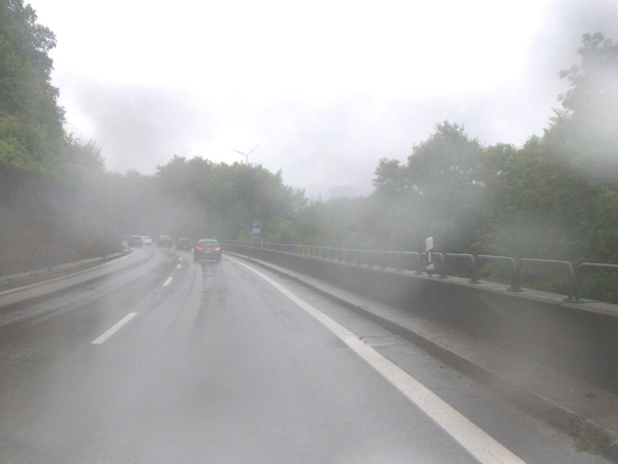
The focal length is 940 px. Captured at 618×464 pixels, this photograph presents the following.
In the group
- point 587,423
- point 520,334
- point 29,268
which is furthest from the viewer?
point 29,268

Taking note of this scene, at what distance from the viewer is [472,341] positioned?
12693mm

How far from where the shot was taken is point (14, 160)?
154 ft

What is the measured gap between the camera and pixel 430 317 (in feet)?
54.6

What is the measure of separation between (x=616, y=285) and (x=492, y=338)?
1030 inches

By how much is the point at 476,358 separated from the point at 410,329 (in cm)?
381

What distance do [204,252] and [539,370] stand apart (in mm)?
51346

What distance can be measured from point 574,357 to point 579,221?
91.6 feet

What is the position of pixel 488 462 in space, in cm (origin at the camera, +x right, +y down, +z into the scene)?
(126, 155, 665)

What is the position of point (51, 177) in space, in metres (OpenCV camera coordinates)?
(-14.04, -2.86, 50.55)

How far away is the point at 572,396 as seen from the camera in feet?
27.4

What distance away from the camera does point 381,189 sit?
210 ft

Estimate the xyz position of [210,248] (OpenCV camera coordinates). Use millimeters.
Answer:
(-6400, 1031, 60660)

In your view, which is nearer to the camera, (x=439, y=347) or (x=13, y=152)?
(x=439, y=347)

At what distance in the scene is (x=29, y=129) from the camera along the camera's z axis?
63096 millimetres

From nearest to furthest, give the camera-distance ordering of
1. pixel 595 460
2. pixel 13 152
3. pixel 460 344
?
pixel 595 460 < pixel 460 344 < pixel 13 152

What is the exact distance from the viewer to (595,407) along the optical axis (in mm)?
7919

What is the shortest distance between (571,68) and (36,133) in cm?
4210

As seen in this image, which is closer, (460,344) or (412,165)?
(460,344)

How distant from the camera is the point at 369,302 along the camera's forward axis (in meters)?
21.3

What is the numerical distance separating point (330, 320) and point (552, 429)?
10637 mm

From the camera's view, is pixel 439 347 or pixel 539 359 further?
pixel 439 347

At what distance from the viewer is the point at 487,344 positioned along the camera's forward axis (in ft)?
40.7
